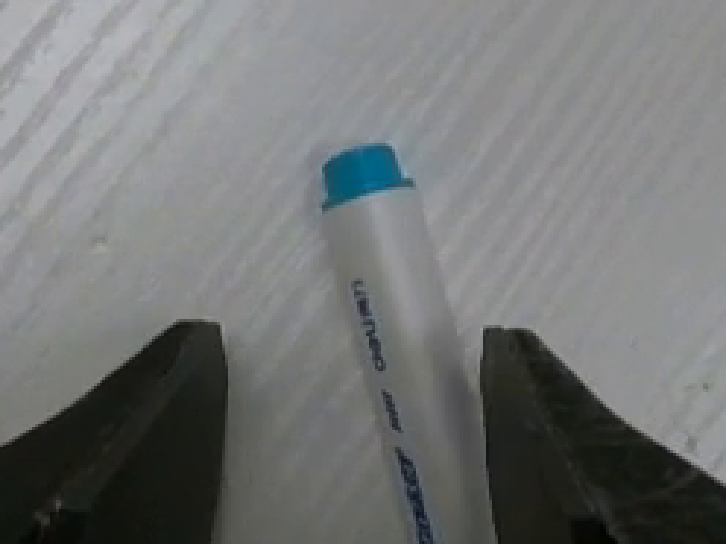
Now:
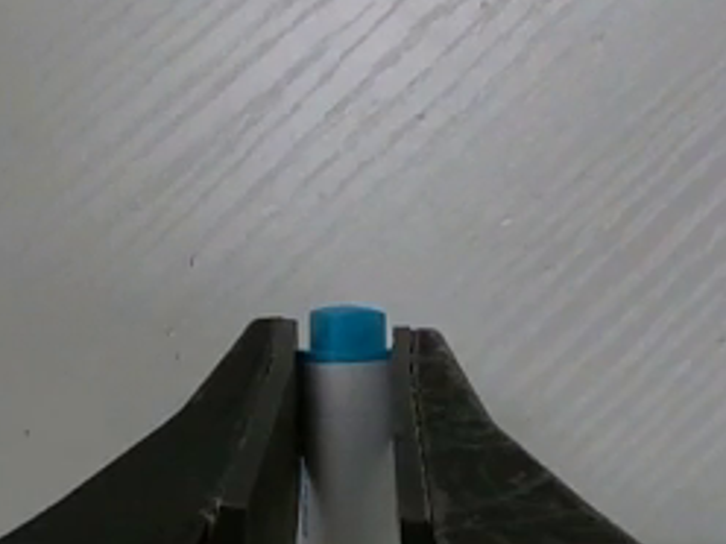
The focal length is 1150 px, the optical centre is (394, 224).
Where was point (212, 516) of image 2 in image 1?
on the gripper
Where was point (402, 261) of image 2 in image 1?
out of view
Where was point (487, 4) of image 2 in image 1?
out of view
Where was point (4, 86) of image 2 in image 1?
out of view
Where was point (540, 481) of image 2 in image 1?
on the gripper
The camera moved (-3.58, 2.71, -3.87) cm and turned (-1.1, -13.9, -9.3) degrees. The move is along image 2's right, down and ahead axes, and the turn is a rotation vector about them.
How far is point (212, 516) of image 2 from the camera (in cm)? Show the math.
Match in image 1: it moves with the camera, so can't triangulate
Depth ~ 8.4 cm
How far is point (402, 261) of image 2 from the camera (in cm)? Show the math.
Match in image 1: out of view, so can't triangulate
Depth ~ 19.5 cm
